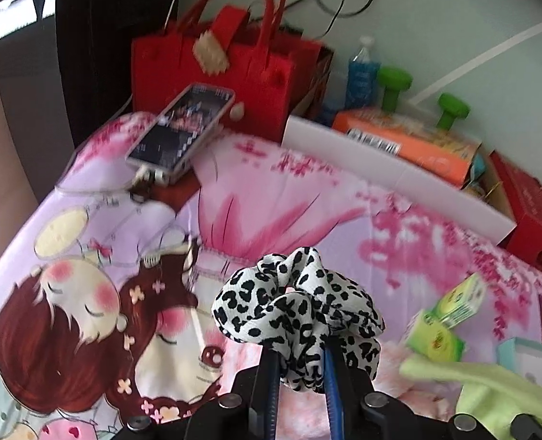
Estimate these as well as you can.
Tell me how far it is between the surface at (379,211) and the surface at (210,397). Use cm. Digits only.
=> 29.3
In this picture, how far from the camera is the surface at (210,397)? Use cm. Digits only.
=> 19.1
Where along the depth axis is the surface at (226,208), counting from the camera? Use cm. Digits only.
=> 32.1
How distant is the surface at (106,287) from the surface at (149,374)? Use cm. Digits only.
=> 8.5
What is the direct line distance between the surface at (433,278) and the surface at (486,179)? Use cm. Digits only.
=> 37.9
Depth estimate for the surface at (433,278), please. Use cm. Digits only.
=> 30.5
